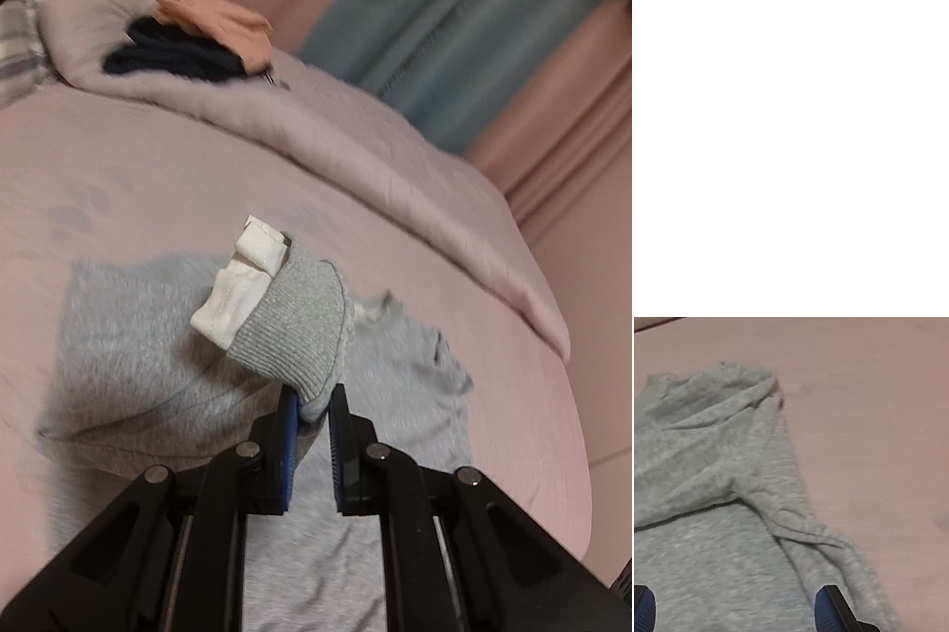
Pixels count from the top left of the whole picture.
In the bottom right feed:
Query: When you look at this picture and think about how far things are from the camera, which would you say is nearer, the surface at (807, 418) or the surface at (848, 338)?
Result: That would be the surface at (807, 418).
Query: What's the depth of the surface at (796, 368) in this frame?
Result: That's 35.2 centimetres.
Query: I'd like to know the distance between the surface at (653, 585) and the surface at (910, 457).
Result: Approximately 19.8 centimetres.
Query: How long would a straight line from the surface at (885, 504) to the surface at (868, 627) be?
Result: About 13.8 centimetres.
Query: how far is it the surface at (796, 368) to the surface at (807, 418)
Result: The distance is about 8.5 centimetres.
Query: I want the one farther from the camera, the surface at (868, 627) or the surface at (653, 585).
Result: The surface at (653, 585) is farther.
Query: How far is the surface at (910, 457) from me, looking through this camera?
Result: Estimated at 24.7 centimetres.
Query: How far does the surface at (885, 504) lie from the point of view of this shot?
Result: 22.3 centimetres from the camera.
